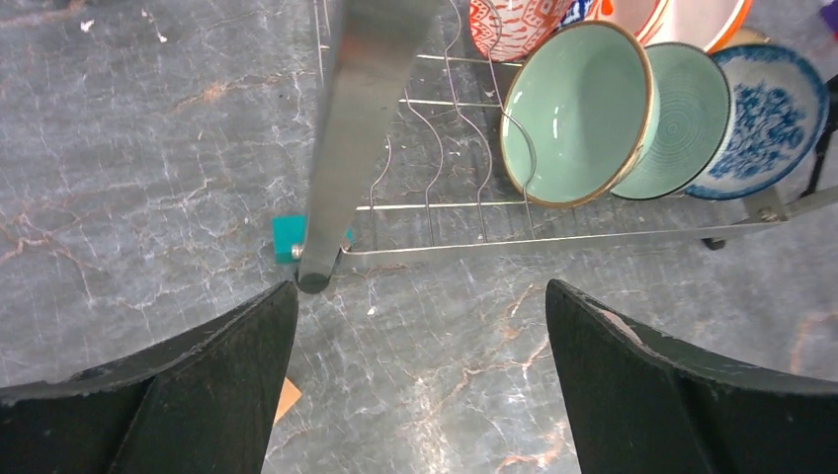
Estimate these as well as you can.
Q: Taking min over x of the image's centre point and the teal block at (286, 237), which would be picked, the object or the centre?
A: the object
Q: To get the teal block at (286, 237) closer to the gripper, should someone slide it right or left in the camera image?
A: right
